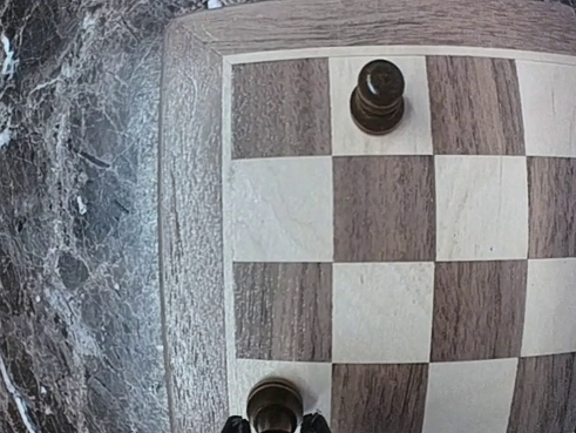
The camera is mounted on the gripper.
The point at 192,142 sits 4.8 in from the camera.
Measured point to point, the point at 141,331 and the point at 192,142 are 3.2 in apart.
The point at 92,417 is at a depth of 6.1 in.
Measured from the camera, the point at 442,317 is 4.3 in away.
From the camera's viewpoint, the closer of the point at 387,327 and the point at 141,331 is the point at 387,327.
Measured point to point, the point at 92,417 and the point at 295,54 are 6.9 in apart.
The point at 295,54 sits 4.6 in from the camera.
